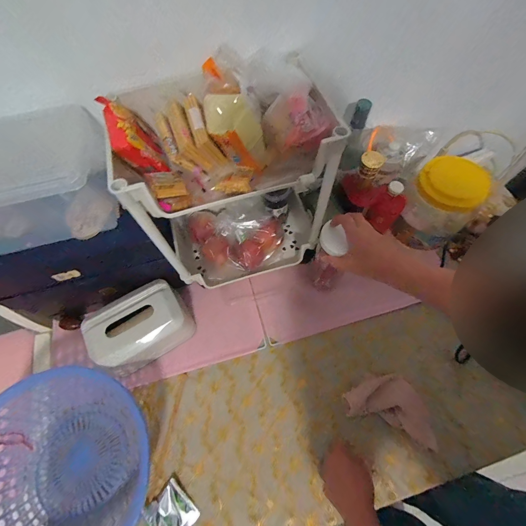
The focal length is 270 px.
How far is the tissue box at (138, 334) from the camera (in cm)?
54.6
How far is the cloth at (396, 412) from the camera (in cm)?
53.1
